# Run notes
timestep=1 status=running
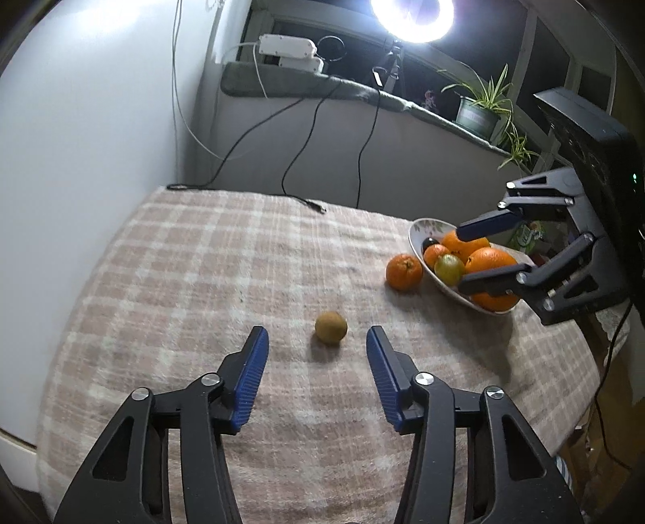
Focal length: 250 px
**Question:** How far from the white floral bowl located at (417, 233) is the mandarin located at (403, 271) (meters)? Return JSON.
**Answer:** {"estimate_m": 0.096}

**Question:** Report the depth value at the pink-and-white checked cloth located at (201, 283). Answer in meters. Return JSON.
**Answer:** {"estimate_m": 0.200}

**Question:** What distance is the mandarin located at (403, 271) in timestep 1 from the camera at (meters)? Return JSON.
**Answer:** {"estimate_m": 0.240}

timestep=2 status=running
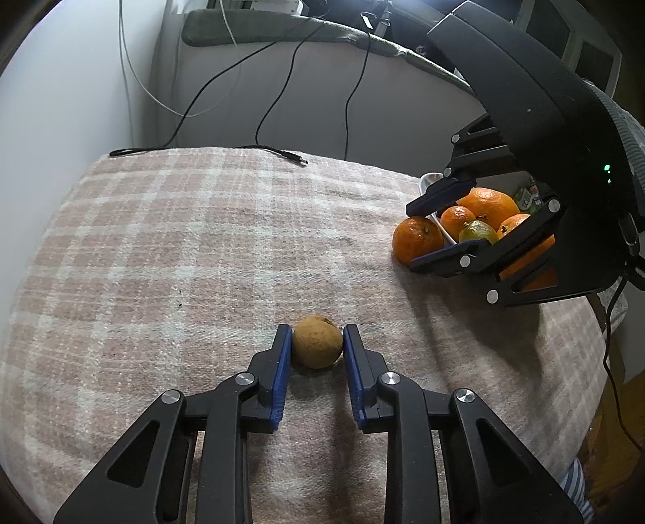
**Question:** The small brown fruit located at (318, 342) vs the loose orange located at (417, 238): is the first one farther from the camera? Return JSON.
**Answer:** {"estimate": false}

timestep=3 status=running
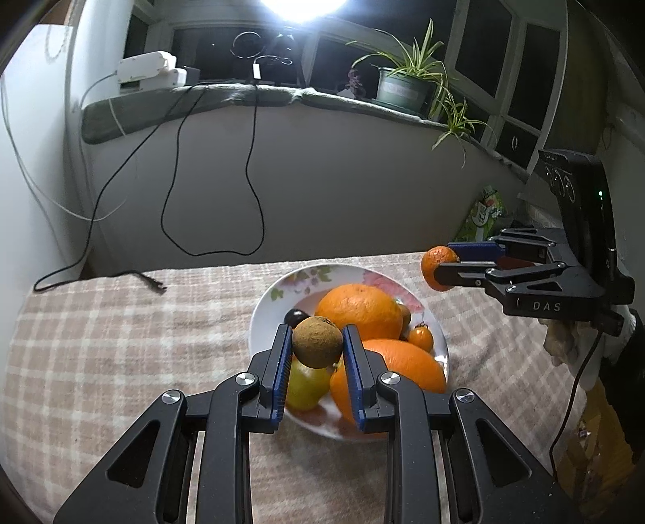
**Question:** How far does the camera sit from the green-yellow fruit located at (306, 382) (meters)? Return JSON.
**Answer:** {"estimate_m": 0.145}

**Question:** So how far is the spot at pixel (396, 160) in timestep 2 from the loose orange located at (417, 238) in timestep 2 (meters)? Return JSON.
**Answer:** {"estimate_m": 0.506}

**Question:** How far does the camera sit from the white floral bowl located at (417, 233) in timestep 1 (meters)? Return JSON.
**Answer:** {"estimate_m": 0.308}

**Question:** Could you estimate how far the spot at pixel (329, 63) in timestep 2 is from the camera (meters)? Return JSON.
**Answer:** {"estimate_m": 0.360}

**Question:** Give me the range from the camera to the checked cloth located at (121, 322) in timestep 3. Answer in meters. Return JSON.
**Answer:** {"estimate_m": 0.189}

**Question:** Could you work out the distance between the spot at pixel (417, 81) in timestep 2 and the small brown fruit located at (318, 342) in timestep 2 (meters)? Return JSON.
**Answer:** {"estimate_m": 0.581}

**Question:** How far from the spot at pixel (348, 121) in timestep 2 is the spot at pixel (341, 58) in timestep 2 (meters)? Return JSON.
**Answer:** {"estimate_m": 0.149}

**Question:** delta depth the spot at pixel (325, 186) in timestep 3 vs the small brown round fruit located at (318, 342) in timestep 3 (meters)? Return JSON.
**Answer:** {"estimate_m": 0.444}

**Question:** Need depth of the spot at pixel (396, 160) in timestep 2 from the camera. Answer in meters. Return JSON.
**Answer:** {"estimate_m": 0.578}

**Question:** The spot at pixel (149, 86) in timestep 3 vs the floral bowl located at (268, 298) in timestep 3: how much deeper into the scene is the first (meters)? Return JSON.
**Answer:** {"estimate_m": 0.065}

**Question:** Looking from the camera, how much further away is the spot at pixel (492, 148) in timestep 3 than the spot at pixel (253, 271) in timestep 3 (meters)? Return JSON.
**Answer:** {"estimate_m": 1.261}

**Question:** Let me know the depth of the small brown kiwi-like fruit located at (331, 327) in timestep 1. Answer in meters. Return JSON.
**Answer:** {"estimate_m": 0.182}

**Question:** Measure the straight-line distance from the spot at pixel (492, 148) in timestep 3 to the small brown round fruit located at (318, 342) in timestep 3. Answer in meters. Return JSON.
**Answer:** {"estimate_m": 2.326}

